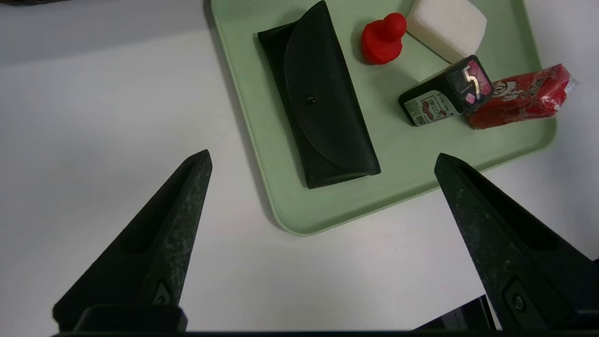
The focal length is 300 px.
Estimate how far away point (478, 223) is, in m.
0.092
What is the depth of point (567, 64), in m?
0.404
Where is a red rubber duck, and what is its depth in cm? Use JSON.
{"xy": [383, 32], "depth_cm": 30.4}
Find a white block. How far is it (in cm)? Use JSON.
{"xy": [446, 21], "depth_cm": 32.8}
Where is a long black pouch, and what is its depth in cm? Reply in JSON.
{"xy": [300, 43], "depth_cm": 28.0}
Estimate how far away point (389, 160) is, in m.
0.332
